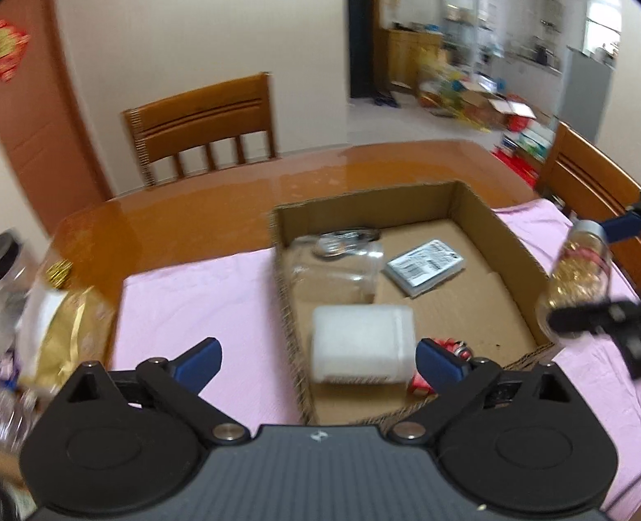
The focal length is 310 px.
the white plastic container camera distance (millimetres) ... 231
